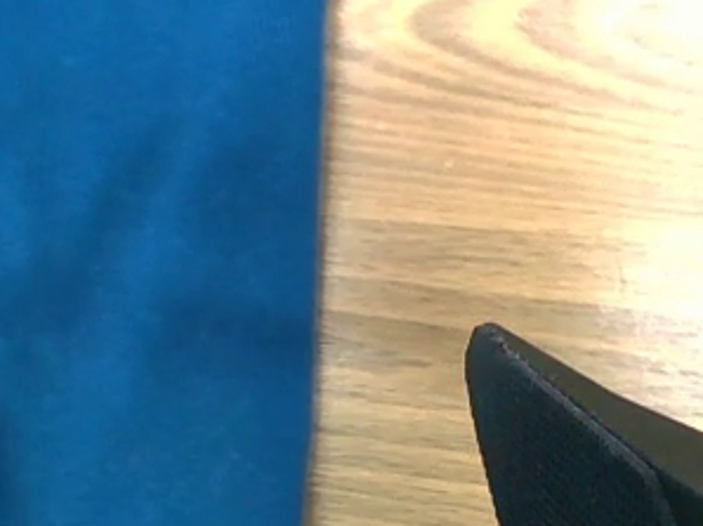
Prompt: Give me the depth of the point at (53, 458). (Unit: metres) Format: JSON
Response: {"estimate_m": 0.220}

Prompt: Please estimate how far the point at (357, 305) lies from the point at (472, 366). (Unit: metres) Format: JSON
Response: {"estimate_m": 0.059}

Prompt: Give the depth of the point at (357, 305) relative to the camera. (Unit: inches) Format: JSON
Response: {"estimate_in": 8.2}

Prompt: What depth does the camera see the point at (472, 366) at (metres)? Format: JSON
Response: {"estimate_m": 0.154}

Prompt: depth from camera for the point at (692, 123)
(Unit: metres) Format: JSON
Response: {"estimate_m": 0.191}

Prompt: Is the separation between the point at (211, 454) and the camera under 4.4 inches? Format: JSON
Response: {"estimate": false}

